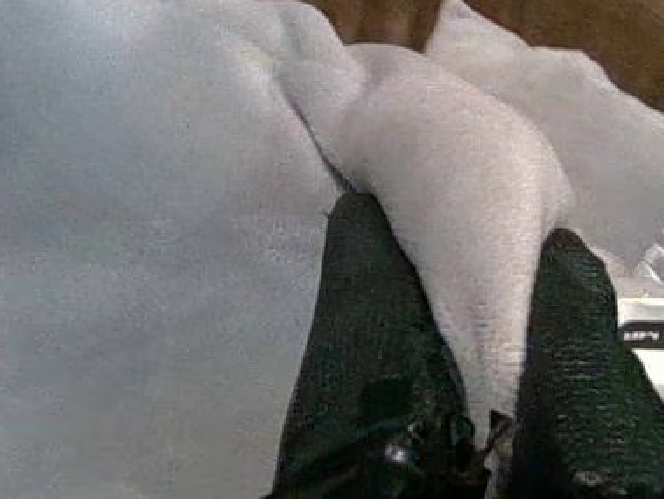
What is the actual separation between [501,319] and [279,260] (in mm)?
49

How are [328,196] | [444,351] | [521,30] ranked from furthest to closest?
1. [521,30]
2. [328,196]
3. [444,351]

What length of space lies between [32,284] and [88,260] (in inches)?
0.41

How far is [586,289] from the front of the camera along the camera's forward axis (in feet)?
0.206

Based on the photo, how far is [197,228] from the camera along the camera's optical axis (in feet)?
0.356

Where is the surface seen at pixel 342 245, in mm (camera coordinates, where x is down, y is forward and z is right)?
(0, 71, 1)

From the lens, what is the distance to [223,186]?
4.17 inches

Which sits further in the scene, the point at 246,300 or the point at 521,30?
the point at 521,30

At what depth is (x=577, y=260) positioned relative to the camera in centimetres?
6.6

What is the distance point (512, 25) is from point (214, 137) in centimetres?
49.6

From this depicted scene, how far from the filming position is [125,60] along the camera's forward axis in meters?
0.112

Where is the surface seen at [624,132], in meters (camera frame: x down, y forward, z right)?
(-0.077, 0.450, 0.194)

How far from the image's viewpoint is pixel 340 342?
0.203 feet

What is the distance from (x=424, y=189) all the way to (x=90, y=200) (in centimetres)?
6.5

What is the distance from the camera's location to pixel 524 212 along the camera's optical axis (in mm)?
66

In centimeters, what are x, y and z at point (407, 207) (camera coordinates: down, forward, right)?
(-0.4, 7.1, 0.8)

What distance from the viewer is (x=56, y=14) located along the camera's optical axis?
0.114 m

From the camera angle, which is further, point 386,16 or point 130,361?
point 386,16

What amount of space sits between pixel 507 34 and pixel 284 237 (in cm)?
45.3

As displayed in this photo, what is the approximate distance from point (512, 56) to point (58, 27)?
421 mm

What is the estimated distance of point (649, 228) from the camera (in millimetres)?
439

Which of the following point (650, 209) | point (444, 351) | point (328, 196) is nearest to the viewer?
point (444, 351)

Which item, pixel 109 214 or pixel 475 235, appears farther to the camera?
pixel 109 214
